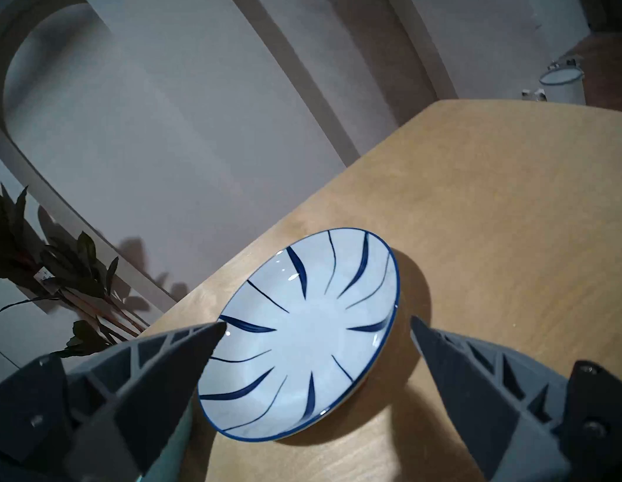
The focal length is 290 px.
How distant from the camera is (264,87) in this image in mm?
1292

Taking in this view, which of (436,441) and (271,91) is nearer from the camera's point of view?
(436,441)

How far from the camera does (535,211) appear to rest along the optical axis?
0.206 metres

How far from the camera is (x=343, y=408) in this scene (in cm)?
18.8

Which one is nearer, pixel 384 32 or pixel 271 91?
pixel 271 91

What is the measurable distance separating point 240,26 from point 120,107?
711mm

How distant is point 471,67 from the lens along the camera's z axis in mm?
1491

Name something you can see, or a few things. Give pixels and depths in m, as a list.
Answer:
- plate (301,338): 0.255 m

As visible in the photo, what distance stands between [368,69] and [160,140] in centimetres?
120.0

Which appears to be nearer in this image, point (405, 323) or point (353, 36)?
point (405, 323)

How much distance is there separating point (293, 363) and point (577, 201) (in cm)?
26.3

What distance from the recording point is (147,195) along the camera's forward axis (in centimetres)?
148.8

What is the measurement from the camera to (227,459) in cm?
20.9

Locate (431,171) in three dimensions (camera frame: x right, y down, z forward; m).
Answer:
(0.144, -0.084, 0.334)

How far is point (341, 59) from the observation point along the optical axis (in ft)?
4.937

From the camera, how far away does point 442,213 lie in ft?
0.893

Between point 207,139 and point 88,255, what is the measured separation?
2.639ft

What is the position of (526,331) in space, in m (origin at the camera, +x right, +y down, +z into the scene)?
(0.129, 0.054, 0.153)
